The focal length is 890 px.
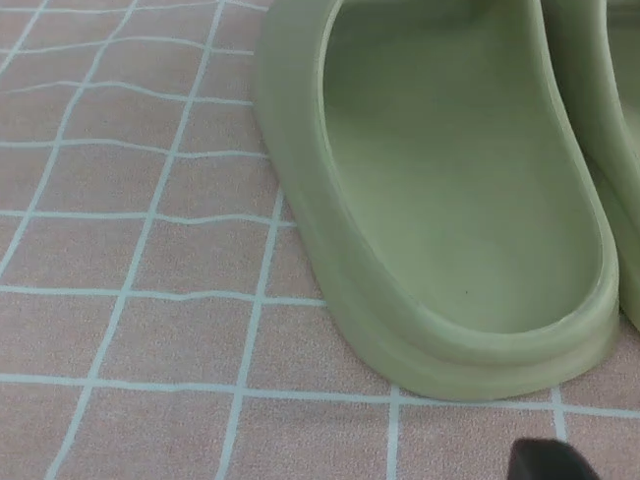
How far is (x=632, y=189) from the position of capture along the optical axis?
285 mm

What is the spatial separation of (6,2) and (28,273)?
8.55 inches

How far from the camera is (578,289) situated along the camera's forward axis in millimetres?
266

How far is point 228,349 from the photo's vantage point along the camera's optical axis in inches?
11.32

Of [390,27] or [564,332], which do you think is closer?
[564,332]

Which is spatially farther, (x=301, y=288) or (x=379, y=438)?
(x=301, y=288)

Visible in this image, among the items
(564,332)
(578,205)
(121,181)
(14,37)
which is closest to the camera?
(564,332)

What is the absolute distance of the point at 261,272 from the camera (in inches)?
12.34

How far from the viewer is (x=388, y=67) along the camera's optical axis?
0.38 metres

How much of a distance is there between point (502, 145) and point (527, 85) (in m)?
0.02

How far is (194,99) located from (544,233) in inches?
6.95

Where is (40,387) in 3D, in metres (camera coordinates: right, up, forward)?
(-0.089, -0.047, 0.279)

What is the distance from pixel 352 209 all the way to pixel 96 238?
0.11m

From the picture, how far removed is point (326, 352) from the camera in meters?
0.28

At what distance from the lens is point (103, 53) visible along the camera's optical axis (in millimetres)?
428

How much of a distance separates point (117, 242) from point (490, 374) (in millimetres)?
150

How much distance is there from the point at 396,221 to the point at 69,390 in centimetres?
12.2

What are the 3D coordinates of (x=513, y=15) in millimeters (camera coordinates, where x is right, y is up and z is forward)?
(71, 82, 334)

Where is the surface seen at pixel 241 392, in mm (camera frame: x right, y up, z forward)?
(-25, -48, 274)

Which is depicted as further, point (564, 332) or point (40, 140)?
point (40, 140)

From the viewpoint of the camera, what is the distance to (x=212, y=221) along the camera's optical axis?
0.34 meters

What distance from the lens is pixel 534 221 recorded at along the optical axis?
0.29 metres

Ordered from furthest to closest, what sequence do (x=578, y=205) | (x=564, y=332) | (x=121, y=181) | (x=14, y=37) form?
(x=14, y=37)
(x=121, y=181)
(x=578, y=205)
(x=564, y=332)
